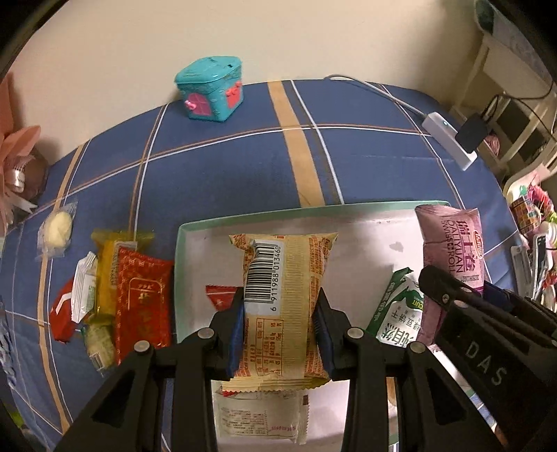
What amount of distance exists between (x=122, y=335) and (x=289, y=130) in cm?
29.6

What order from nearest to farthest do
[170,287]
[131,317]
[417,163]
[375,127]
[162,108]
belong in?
[131,317] → [170,287] → [417,163] → [375,127] → [162,108]

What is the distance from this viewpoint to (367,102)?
29.6 cm

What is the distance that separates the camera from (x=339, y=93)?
0.305 meters

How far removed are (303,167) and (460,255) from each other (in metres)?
0.187

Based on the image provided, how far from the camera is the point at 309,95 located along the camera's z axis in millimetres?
298

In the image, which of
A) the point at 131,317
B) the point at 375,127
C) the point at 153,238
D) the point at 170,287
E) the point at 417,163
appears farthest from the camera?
the point at 375,127

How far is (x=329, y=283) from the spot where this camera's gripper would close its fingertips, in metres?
0.074

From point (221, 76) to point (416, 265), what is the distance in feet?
1.046

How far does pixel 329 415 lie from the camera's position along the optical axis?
0.461ft

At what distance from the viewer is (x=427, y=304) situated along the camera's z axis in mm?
111

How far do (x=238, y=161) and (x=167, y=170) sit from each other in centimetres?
9.4

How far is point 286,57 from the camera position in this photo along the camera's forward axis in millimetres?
278

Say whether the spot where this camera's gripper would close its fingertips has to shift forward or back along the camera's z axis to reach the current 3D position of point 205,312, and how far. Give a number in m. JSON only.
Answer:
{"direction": "forward", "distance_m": 0.047}

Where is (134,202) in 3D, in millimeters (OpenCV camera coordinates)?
(-179, -45, 222)

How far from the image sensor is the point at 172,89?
0.937 ft

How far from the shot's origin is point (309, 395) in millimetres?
149

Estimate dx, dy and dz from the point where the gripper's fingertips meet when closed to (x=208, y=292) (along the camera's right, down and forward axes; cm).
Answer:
(-4.8, 0.3, 1.1)

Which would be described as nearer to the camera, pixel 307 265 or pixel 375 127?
pixel 307 265

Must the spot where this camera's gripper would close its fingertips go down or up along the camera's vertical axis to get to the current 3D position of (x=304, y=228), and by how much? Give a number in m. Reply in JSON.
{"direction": "up", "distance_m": 0.044}

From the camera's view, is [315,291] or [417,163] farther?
[417,163]

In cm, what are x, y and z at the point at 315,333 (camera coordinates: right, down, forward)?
(1.8, 4.6, 9.7)

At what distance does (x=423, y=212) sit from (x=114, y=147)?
43.2 cm

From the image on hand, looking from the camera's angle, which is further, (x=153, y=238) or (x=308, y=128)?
(x=308, y=128)

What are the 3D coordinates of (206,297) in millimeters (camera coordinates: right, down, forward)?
(-65, 53, 182)

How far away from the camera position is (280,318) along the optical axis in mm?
95

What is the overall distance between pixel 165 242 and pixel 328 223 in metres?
0.168
